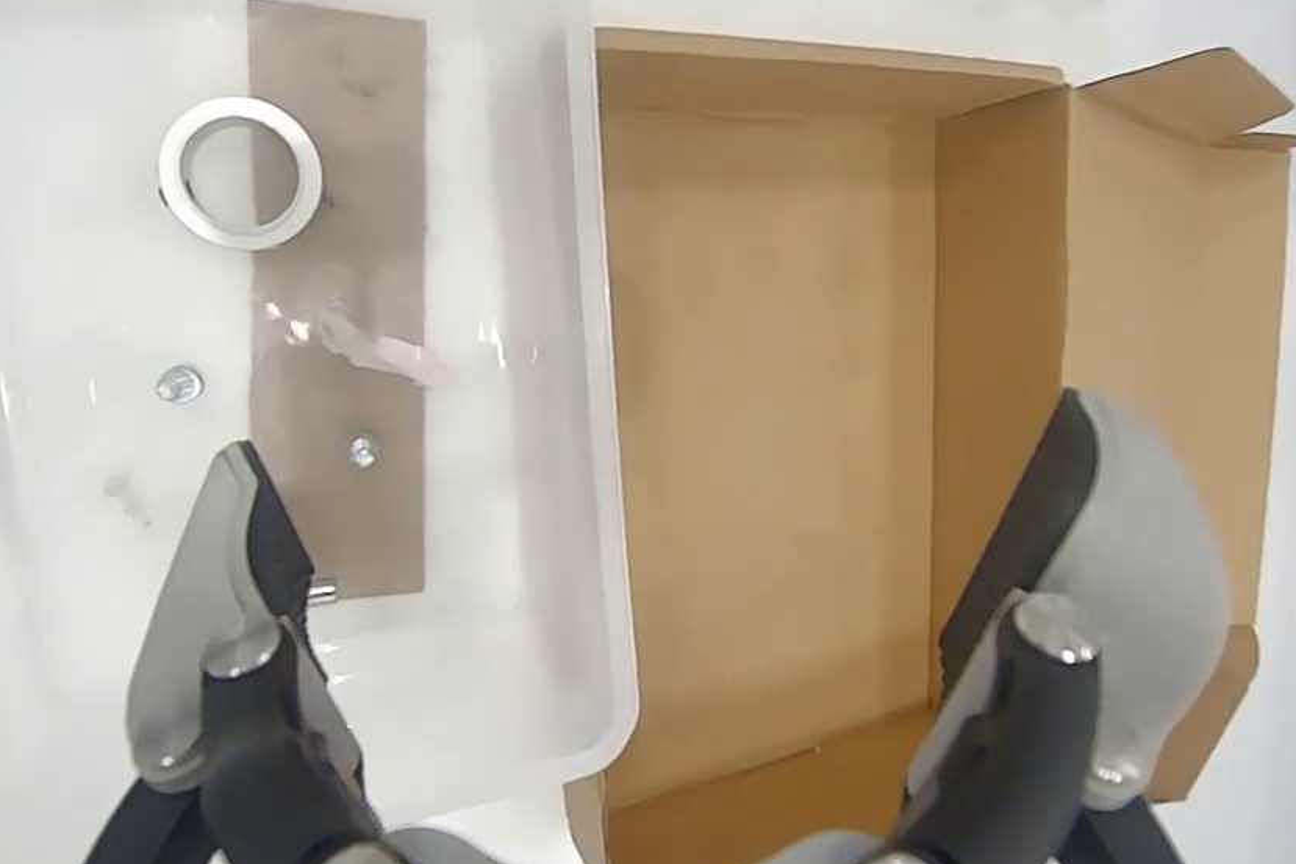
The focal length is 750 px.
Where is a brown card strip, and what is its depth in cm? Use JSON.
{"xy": [343, 75], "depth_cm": 26.5}
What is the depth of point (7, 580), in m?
0.245
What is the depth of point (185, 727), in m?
0.082
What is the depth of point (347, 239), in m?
0.273
